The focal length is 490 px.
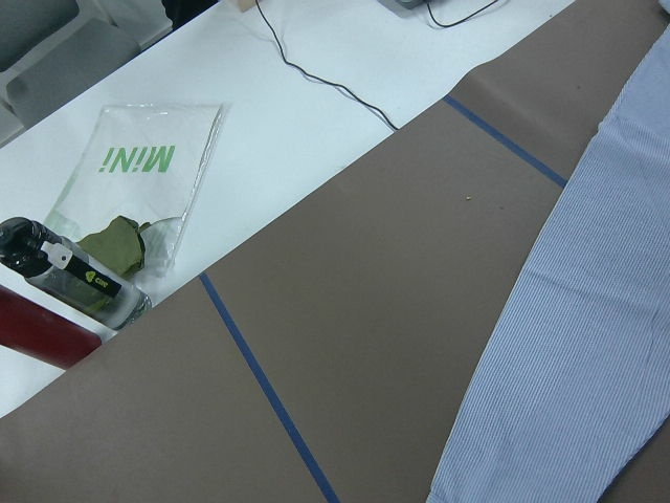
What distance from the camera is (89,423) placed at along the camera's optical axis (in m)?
0.56

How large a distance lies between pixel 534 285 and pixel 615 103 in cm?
26.6

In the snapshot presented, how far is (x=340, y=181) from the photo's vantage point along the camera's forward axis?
25.02 inches

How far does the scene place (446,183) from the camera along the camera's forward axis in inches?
23.35

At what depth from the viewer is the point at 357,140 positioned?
2.633 ft

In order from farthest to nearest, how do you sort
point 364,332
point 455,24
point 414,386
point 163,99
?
point 163,99
point 455,24
point 364,332
point 414,386

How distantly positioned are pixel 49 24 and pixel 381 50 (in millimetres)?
1550

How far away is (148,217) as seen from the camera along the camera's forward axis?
82.8 cm

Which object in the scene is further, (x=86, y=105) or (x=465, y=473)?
(x=86, y=105)

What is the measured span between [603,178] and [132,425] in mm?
594

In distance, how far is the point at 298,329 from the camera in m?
0.55

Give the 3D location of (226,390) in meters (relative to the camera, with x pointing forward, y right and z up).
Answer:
(0.535, -0.120, -0.149)

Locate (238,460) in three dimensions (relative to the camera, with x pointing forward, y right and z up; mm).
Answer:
(496, -99, -210)

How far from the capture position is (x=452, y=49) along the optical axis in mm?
851

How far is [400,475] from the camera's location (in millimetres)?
452

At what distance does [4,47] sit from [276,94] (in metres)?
1.45

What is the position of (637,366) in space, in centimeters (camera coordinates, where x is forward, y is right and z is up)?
(44.4, 27.6, -10.2)

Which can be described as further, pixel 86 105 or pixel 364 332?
pixel 86 105

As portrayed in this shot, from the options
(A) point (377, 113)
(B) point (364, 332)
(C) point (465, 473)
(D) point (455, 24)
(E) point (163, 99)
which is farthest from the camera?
(E) point (163, 99)

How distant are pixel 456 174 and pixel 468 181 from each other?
1.8 cm

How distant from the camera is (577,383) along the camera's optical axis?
0.45 metres

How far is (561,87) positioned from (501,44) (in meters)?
0.26

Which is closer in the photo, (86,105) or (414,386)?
(414,386)
